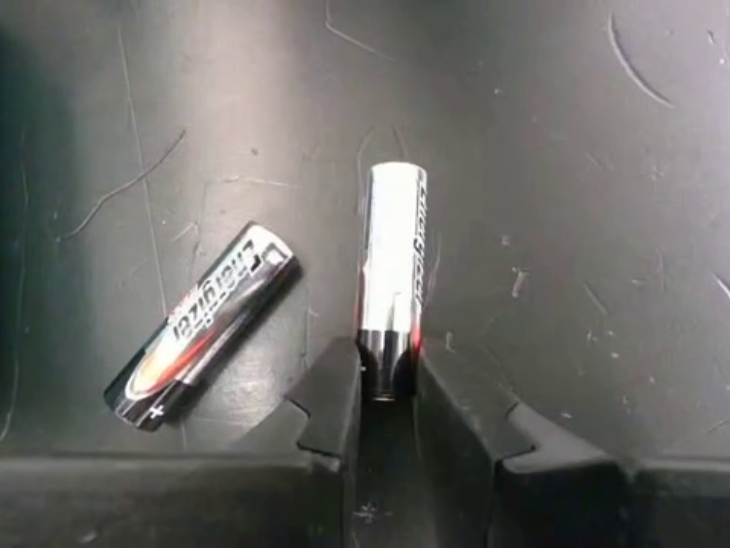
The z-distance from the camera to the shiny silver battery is 10.1 centimeters.
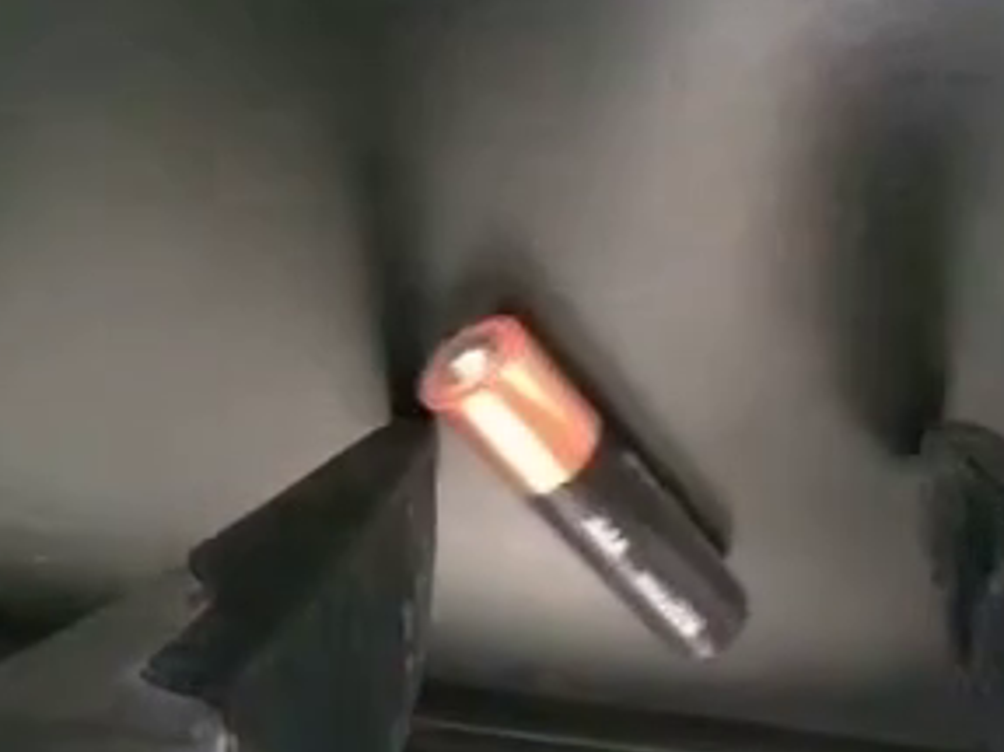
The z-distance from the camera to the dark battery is 10.3 centimeters.
